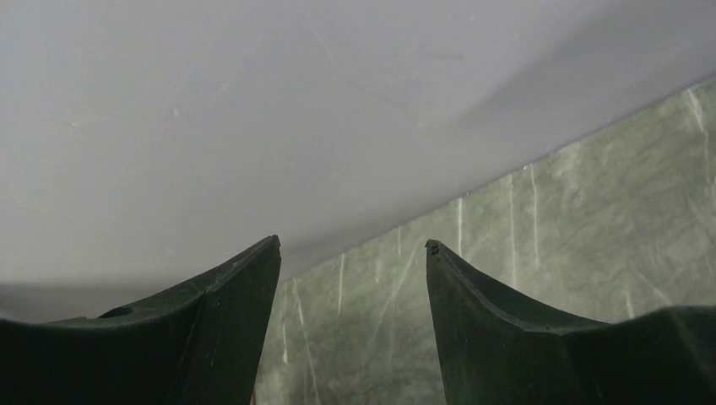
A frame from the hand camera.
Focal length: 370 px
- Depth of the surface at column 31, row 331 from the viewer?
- 4.2 centimetres.
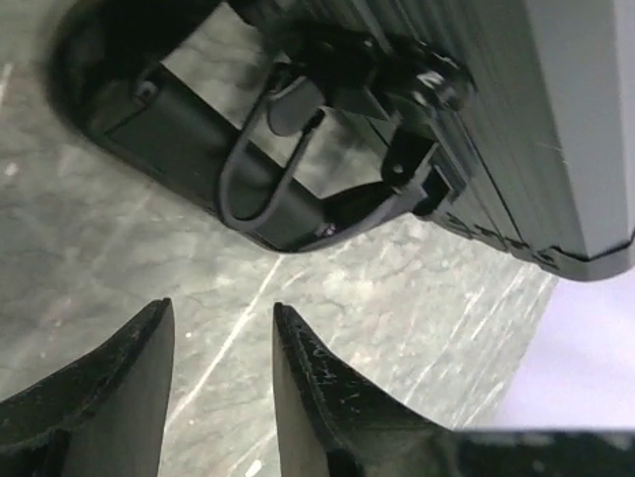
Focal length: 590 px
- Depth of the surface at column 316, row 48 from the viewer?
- 16.0 centimetres.
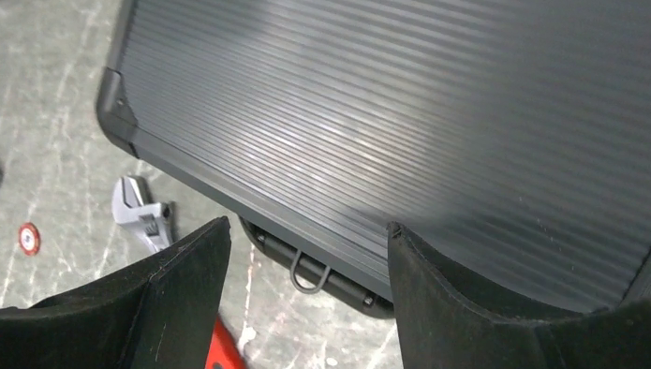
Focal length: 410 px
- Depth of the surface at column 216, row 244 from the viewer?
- 13.2 centimetres.
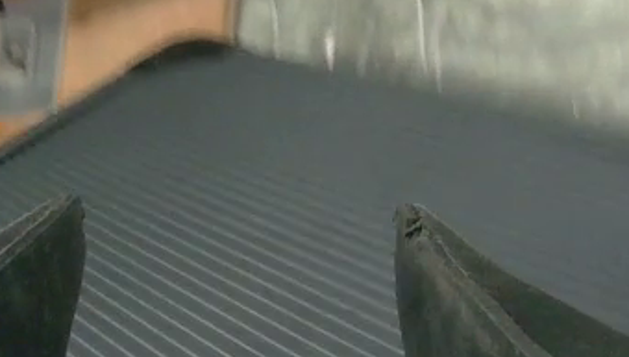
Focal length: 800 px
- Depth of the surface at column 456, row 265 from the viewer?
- 11.1 centimetres.
